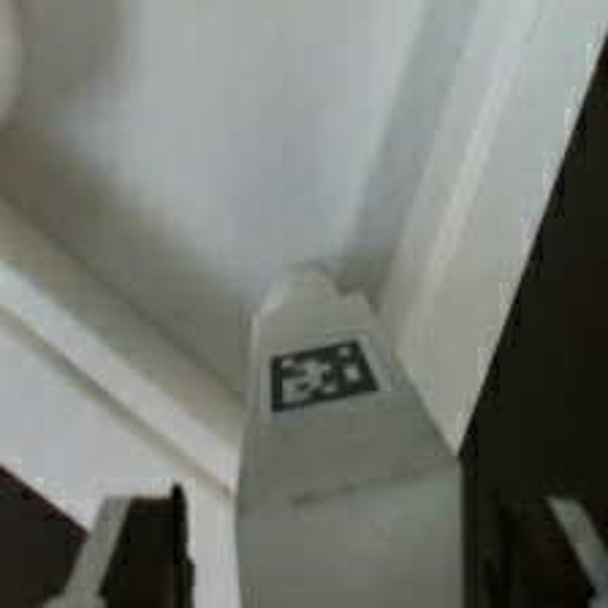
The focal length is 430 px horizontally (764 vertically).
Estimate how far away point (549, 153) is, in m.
0.126
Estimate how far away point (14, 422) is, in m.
0.118
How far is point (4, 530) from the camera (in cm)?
14.7
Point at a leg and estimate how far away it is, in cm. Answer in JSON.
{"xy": [332, 381], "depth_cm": 8.7}
